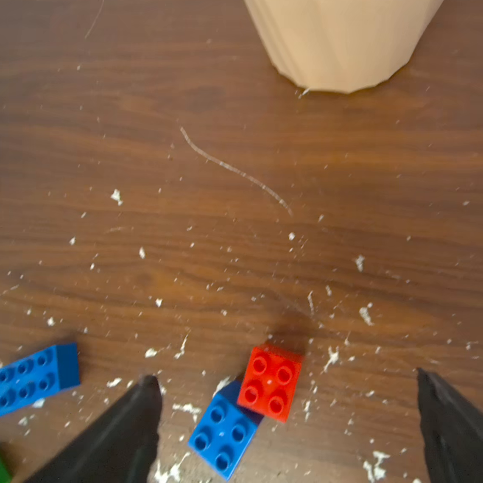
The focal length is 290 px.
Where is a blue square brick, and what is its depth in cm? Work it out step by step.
Position in the image: (44, 374)
Endpoints: (19, 360), (35, 400)
Apparent size = sqrt((35 - 19)^2 + (400 - 360)^2) = 43 px
Actual size: about 3.2 cm
Distance = focal length * actual size / apparent size = 290 * 3.2 / 43 = 21.6 cm
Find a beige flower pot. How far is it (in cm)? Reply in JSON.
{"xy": [341, 26], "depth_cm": 19.1}
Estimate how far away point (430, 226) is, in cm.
22.5
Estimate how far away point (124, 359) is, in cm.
23.0
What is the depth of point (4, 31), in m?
0.37
